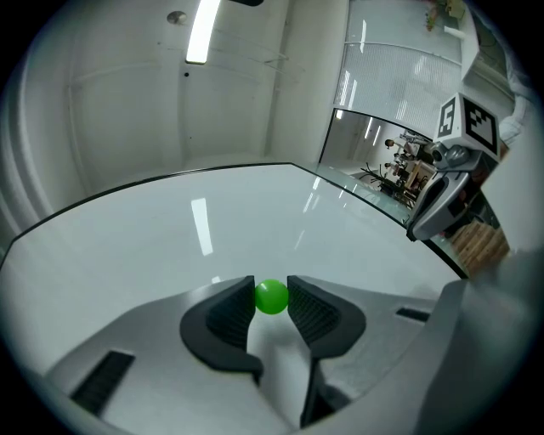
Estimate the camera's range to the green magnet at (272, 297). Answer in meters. Close to 0.09 metres.
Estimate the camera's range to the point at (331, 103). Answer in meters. Close to 1.40 metres.
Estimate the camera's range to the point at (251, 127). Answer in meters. Close to 2.05 metres.
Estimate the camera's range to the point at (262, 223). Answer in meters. Close to 0.22 metres.
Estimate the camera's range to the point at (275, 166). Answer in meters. Close to 0.52 metres.
